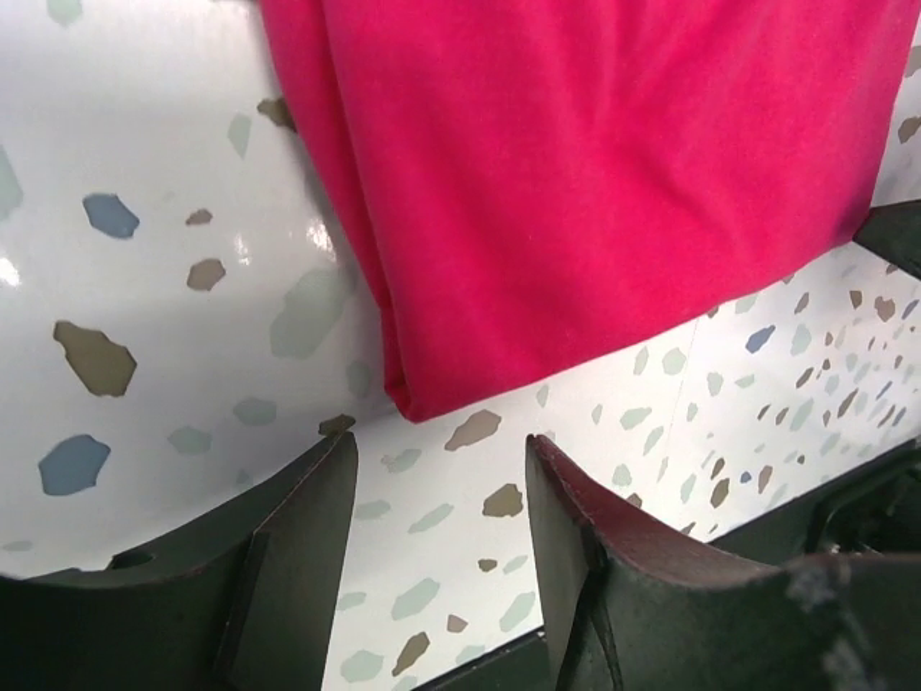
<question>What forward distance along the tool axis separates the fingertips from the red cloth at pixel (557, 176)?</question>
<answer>Around 44 mm to go.</answer>
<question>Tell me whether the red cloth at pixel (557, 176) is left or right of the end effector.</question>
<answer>The red cloth at pixel (557, 176)? right.</answer>
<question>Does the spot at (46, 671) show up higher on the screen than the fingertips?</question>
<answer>No.</answer>
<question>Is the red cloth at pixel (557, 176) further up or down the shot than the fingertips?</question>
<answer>The red cloth at pixel (557, 176) is further up in the shot.</answer>
